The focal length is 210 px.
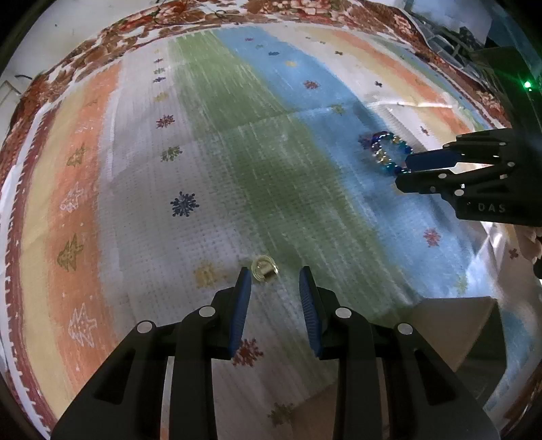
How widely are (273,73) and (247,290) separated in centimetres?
28.0

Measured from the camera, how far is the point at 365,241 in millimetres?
156

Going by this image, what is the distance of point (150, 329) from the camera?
0.206ft

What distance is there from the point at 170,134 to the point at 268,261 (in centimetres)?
16.0

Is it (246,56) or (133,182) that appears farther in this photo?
(246,56)

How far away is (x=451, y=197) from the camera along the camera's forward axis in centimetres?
10.3

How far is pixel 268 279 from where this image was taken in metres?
0.140

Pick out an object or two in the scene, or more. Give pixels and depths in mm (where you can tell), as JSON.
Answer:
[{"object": "bracelet", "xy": [382, 154]}, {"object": "open jewelry box", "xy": [451, 332]}, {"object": "striped cloth", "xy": [271, 168], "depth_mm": 175}, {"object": "small gold ring", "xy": [264, 272]}]

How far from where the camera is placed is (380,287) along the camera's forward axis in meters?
0.140

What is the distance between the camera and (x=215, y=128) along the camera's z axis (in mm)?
190

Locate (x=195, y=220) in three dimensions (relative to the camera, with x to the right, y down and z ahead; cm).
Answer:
(-5.8, 0.0, 15.2)

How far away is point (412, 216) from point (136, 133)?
30.3 centimetres

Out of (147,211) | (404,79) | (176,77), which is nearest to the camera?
(147,211)

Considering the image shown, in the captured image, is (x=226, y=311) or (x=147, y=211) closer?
(x=226, y=311)

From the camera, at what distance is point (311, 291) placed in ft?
0.304

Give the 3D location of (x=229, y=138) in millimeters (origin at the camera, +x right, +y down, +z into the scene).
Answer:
(-40, -77, 185)

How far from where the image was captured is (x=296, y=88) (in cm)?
22.9
